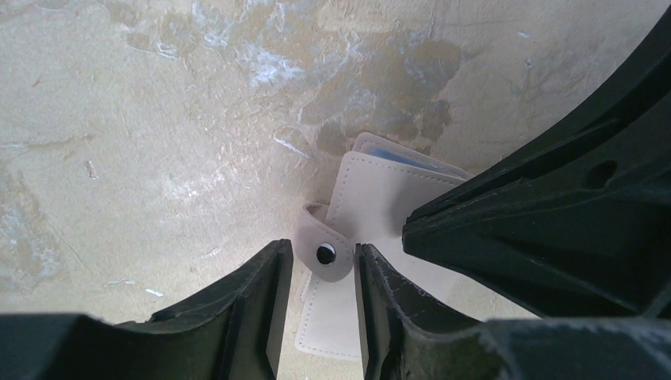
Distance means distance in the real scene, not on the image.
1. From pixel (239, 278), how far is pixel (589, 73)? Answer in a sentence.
The Euclidean distance from pixel (239, 278) to pixel (589, 73) measures 0.188 m.
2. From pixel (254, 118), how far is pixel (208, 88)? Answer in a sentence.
The Euclidean distance from pixel (254, 118) to pixel (208, 88) measures 0.025 m.
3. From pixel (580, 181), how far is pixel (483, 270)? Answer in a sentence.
The Euclidean distance from pixel (580, 181) to pixel (483, 270) measures 0.054 m.
